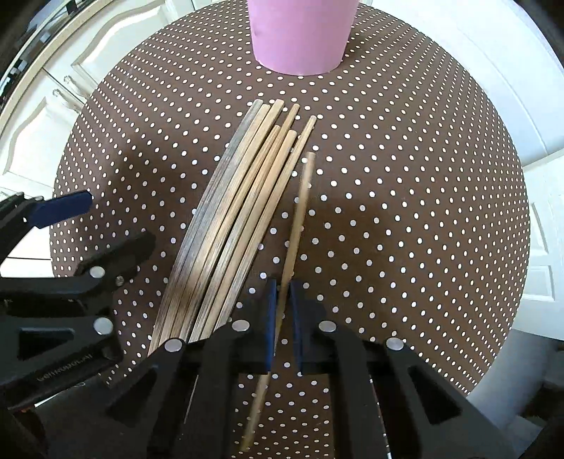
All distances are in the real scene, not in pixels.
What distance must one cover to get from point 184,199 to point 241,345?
8.0 cm

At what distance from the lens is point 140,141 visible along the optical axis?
11.3 cm

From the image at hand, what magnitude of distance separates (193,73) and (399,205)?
0.549 ft

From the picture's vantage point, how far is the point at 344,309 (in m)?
0.103

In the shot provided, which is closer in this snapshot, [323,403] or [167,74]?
[323,403]

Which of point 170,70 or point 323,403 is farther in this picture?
point 170,70

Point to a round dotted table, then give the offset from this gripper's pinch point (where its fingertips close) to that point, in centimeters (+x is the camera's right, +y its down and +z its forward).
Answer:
[405,212], offset (6.9, -4.7, -2.1)

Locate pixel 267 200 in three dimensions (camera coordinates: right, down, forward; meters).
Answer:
(-0.007, -0.015, 0.110)

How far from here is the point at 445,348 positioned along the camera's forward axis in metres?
0.098

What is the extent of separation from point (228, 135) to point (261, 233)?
0.194 ft

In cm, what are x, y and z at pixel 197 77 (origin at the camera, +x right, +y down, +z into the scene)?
(-6.0, -10.9, 11.9)

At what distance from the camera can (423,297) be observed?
0.336 feet

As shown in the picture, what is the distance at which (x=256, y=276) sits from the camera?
107 millimetres

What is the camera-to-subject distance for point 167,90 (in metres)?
0.118

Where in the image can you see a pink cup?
[300, 35]

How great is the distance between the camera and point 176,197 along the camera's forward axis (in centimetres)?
10.9

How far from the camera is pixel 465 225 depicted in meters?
0.107

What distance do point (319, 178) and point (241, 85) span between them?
0.082m
